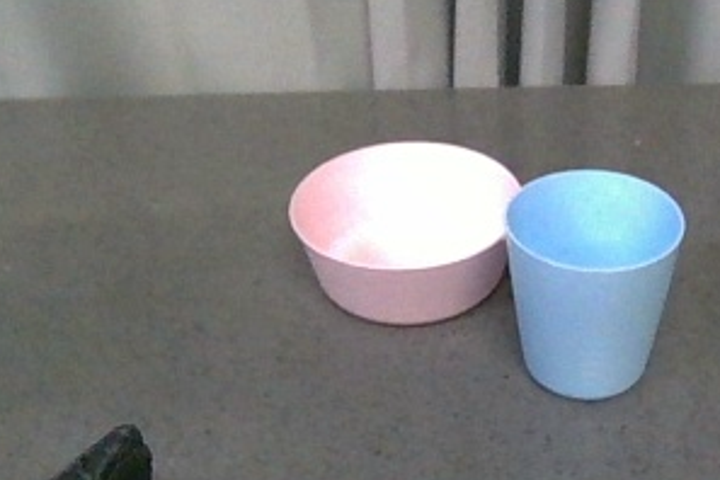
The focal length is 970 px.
Width of the cup at (597, 233) please. [m] A rough figure will do.
The width across the cup at (597, 233) works out to 0.07 metres.
how big is the cup at (597, 233) lengthwise
[m] A rough figure will do.
The physical length of the cup at (597, 233) comes to roughly 0.10 metres.
Taking depth into account, what's the distance between the cup at (597, 233) and the pink bowl at (398, 221) in m? A rough figure will do.
The actual distance between the cup at (597, 233) and the pink bowl at (398, 221) is close to 0.14 metres.
